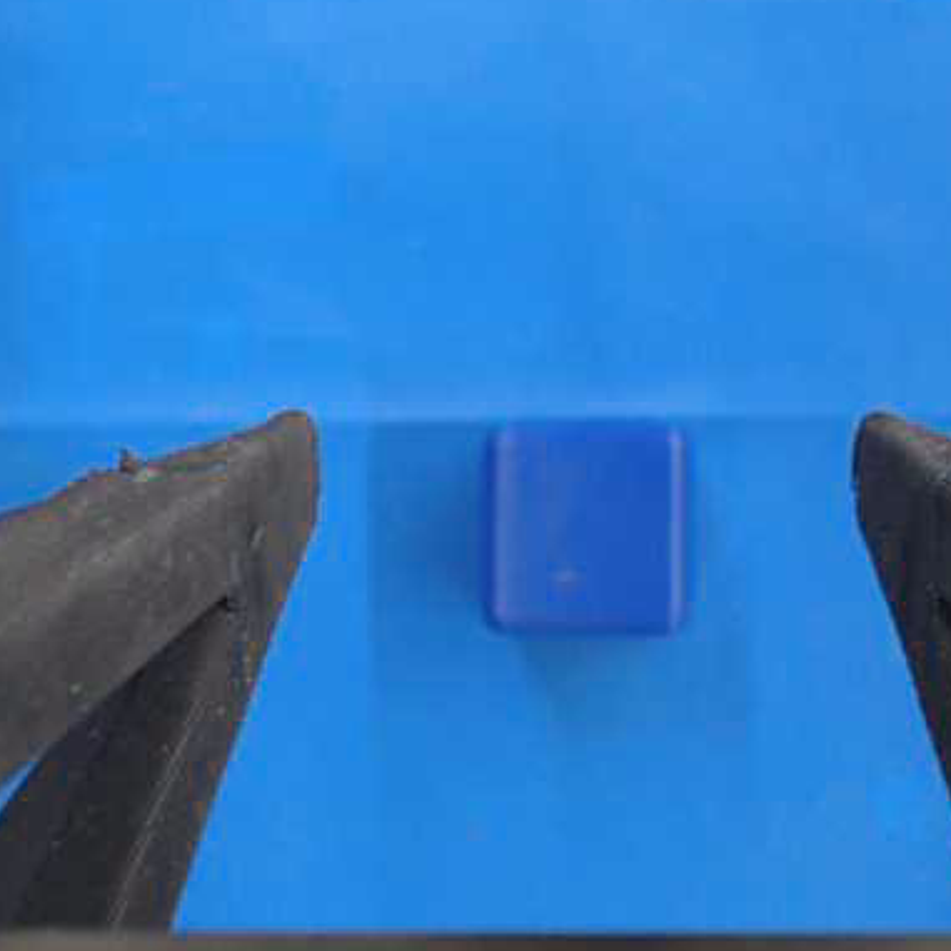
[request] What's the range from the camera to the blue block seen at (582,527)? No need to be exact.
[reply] 31 cm
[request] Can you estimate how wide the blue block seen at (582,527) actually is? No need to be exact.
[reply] 4 cm
